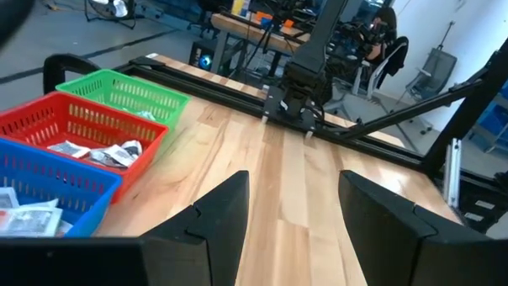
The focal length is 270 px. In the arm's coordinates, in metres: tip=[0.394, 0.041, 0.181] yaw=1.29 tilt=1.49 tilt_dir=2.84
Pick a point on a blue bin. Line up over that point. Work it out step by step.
Blue bin: at (45, 177)
Spot straight below the gripper: below the image
Error right in the image ~ -0.201 m
Error up in the image ~ 0.131 m
Image right, in the arm's axes = (cos(yaw), sin(yaw)) = (cos(1.29), sin(1.29)) = (0.277, 0.961)
Image up, in the arm's axes = (-sin(yaw), cos(yaw)) = (-0.961, 0.277)
Move = error right * image right + error up * image up = -0.201 * (0.277, 0.961) + 0.131 * (-0.961, 0.277) = (-0.182, -0.157) m
Goal = tip + move = (0.394, 0.041) + (-0.182, -0.157) = (0.212, -0.116) m
Length of the move = sqrt((-0.182)**2 + (-0.157)**2) = 0.240 m
Lined up to begin with (within 0.02 m)? 0.240 >= 0.02, so no
